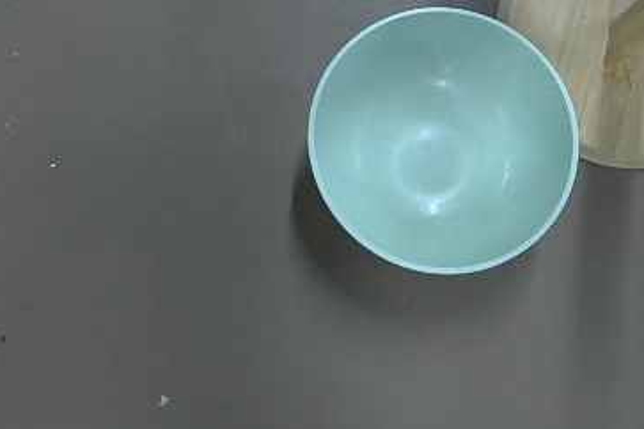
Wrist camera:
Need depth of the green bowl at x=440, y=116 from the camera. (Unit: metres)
0.453 metres
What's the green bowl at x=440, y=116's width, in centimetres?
13.4 centimetres
